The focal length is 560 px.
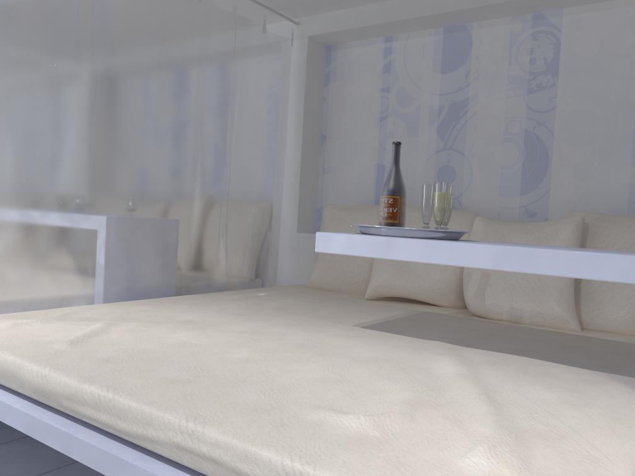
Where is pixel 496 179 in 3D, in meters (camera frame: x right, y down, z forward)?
(0.93, -0.30, 2.90)

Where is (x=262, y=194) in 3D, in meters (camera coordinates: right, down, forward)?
(-0.32, -0.25, 3.23)

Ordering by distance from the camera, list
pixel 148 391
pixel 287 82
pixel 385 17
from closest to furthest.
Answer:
pixel 148 391 → pixel 385 17 → pixel 287 82

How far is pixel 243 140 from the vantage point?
3068 millimetres

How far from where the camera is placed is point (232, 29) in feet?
9.70

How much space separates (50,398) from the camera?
1295 mm

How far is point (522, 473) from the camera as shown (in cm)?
89

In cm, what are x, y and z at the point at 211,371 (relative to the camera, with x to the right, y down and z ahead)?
(-26, 33, 138)

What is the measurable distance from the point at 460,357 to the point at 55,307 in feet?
5.29

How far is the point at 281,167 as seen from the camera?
3356 mm

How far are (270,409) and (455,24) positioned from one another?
8.38 feet

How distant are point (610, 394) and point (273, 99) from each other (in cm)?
247

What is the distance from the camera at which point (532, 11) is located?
109 inches

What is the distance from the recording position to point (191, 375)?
4.39 ft

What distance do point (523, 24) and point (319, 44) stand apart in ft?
3.98

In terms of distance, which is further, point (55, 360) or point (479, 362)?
point (479, 362)

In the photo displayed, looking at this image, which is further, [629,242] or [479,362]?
[629,242]

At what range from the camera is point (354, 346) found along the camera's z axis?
1.72 meters

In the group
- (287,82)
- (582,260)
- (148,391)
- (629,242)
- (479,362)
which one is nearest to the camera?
(148,391)

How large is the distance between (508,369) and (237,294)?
1.49 meters

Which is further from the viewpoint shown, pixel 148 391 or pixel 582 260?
pixel 582 260

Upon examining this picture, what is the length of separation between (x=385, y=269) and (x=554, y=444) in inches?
69.8

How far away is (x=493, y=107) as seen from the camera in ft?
9.54
